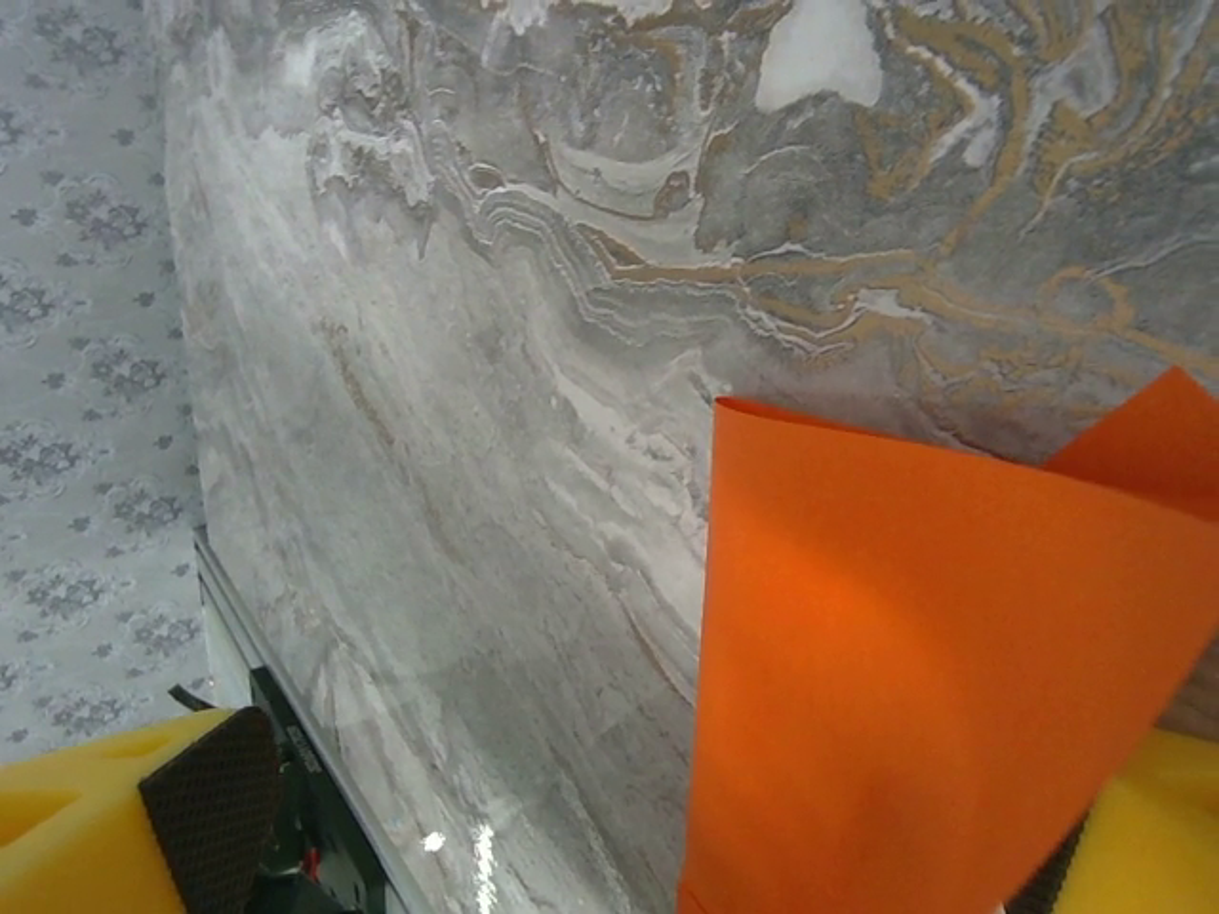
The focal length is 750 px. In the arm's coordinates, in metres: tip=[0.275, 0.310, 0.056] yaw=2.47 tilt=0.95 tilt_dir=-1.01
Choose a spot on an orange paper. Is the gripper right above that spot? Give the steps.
Orange paper: pixel (945, 633)
Where the gripper would land: (798, 662)
Gap right in the image ≈ 0.024 m
Gap up in the image ≈ 0.014 m
Image right, in the arm's axes = (cos(yaw), sin(yaw)) = (cos(2.47), sin(2.47)) = (-0.783, 0.622)
Image up, in the arm's axes = (-sin(yaw), cos(yaw)) = (-0.622, -0.783)
Move = gap right × image right + gap up × image up = 0.024 × (-0.783, 0.622) + 0.014 × (-0.622, -0.783) = (-0.028, 0.004) m
New position = tip + move = (0.275, 0.310) + (-0.028, 0.004) = (0.247, 0.314) m
Distance to move = √((-0.028)² + 0.004²) = 0.028 m
Lined up (within 0.02 m)? 0.028 ≥ 0.02, so no
